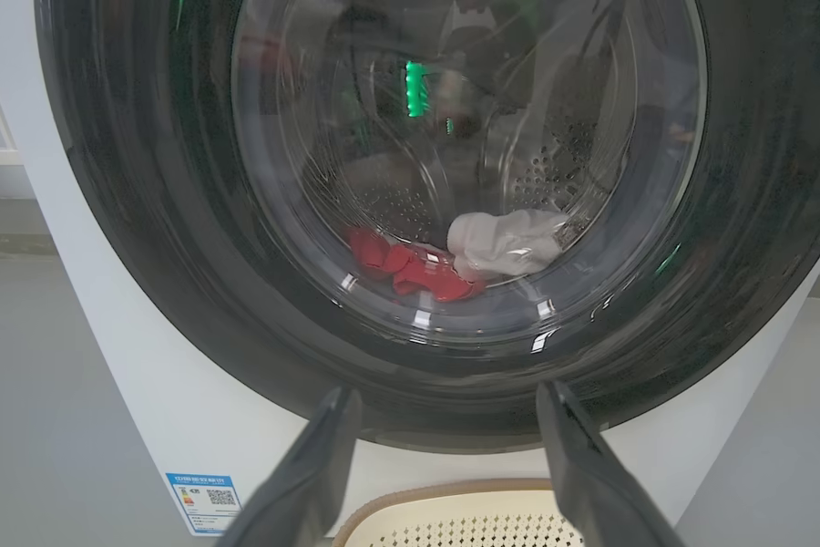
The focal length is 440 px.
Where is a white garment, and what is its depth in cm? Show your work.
Pixel: (505, 244)
Edge pixels: (448, 248), (556, 241)
Size in pixels = sqrt((556 - 448)**2 + (248 - 241)**2) = 108 px
Actual size ~ 9.8 cm
Depth = focal length * actual size / size in pixels = 440 * 9.8 / 108 = 39.9 cm
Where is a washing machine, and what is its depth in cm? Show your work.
Pixel: (254, 135)
Edge pixels: (66, 267), (815, 267)
Size in pixels = 815 - 66 = 749 px
Actual size ~ 50.3 cm
Depth = focal length * actual size / size in pixels = 440 * 50.3 / 749 = 29.5 cm
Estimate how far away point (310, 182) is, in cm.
33.7
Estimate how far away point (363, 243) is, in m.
0.372
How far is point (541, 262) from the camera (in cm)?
40.6
